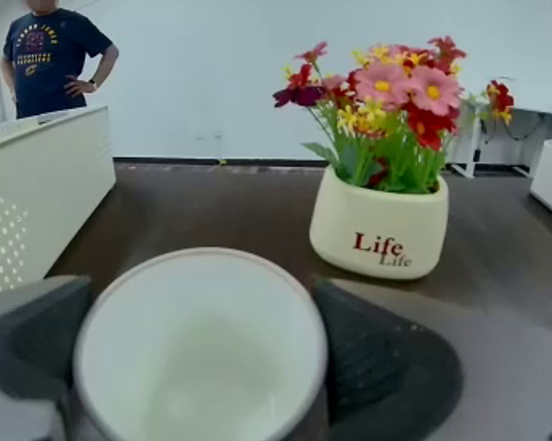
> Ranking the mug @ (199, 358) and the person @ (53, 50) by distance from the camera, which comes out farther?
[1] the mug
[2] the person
2
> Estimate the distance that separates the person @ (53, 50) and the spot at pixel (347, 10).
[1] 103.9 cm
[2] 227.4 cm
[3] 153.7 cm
2
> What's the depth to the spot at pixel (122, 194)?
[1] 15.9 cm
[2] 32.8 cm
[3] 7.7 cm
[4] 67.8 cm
2
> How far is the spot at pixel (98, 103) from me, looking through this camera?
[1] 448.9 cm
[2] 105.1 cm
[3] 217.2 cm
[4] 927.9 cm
3
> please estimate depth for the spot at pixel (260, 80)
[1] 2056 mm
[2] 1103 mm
1
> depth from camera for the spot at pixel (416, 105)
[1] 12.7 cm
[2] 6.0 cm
1
